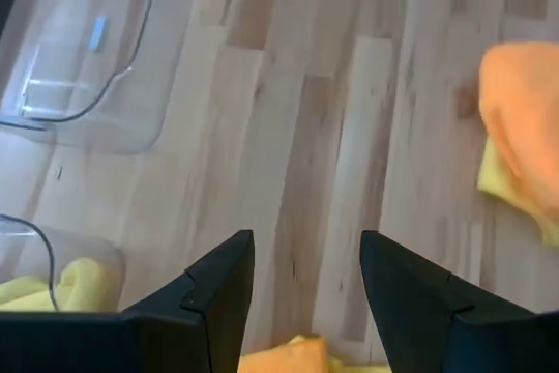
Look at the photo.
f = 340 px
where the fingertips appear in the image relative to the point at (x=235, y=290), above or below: above
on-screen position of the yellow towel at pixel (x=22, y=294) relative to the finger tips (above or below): below
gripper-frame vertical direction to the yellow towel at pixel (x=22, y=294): down
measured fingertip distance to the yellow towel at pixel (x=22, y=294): 0.271 meters
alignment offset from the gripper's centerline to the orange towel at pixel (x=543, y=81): 0.201 meters right, 0.046 meters up
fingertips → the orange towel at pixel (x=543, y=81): 0.277 meters
